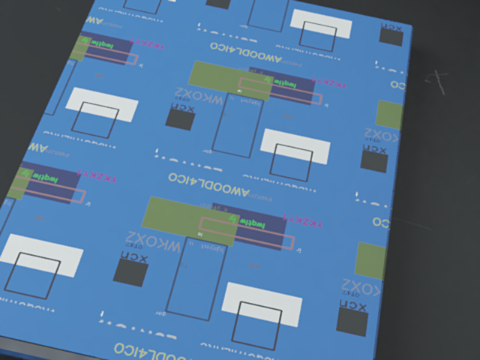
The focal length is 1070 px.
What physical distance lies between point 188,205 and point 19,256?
7.6 cm

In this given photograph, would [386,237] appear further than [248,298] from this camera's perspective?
Yes

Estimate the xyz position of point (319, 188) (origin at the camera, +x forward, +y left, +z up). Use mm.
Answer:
(479, -36, -4)

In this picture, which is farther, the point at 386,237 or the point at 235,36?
the point at 235,36

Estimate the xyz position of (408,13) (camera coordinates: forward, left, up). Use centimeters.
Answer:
(59.4, -9.4, 9.3)

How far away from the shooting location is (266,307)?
432 millimetres

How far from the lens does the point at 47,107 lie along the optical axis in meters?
0.492

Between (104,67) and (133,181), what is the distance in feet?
0.244

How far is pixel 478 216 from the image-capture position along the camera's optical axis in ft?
1.632

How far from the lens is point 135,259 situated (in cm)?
44.0

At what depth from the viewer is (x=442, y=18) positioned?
0.594 m

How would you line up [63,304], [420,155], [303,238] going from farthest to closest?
1. [420,155]
2. [303,238]
3. [63,304]

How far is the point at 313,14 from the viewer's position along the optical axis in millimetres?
561

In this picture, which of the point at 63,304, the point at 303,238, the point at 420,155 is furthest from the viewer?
the point at 420,155

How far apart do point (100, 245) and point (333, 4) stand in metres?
0.222

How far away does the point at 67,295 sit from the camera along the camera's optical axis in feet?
1.391

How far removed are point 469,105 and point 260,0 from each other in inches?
4.81

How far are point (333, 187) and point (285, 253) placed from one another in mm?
46

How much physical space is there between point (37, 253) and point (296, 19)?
0.201 meters

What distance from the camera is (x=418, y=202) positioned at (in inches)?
19.65

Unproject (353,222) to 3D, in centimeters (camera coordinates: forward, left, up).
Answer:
(46.8, -5.0, -1.9)

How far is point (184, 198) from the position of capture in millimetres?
465
